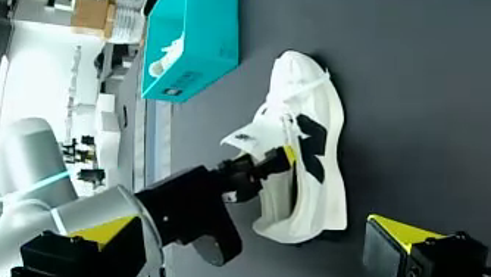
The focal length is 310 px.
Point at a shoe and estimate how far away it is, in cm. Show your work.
Location: (299, 120)
Edges: (269, 86), (321, 232)
Apparent size = √((321 − 269)² + (232 − 86)²) = 155 px
Real size ≈ 22.3 cm
Distance = focal length × real size / apparent size = 310 × 22.3 / 155 = 44.6 cm
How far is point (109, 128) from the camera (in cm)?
205.2
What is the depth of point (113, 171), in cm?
220.4
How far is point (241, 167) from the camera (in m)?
0.346
